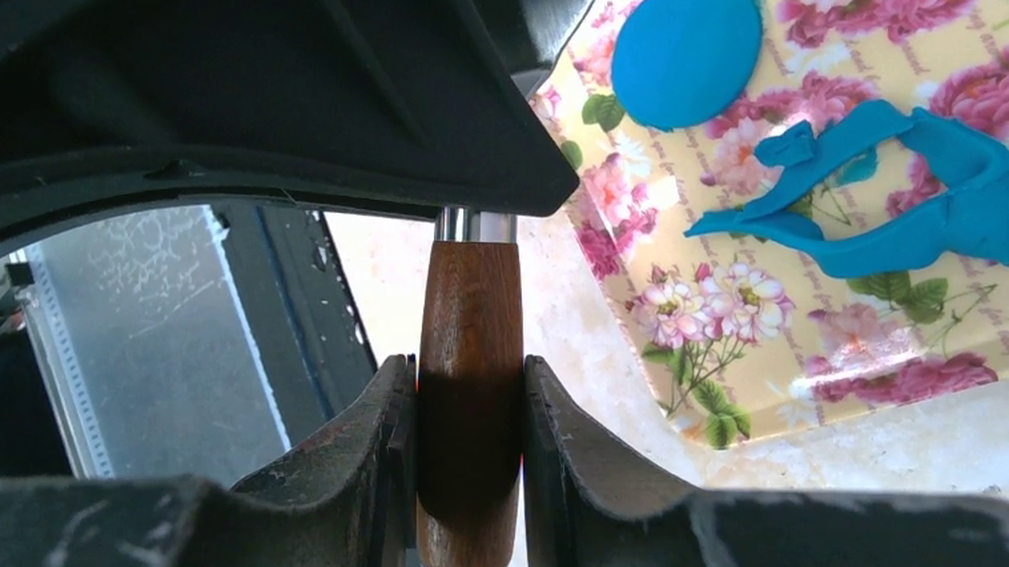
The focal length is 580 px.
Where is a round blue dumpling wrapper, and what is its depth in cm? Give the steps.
Location: (688, 43)
Edges: (639, 4), (734, 100)
Apparent size = sqrt((734 - 639)**2 + (100 - 4)**2) = 135 px
Actual size ~ 6.2 cm
Depth = focal length * actual size / apparent size = 580 * 6.2 / 135 = 26.6 cm
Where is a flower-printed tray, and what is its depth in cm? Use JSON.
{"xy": [783, 349], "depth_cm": 25.4}
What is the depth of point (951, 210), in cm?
20.4
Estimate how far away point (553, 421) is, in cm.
9.8
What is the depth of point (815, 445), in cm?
25.6
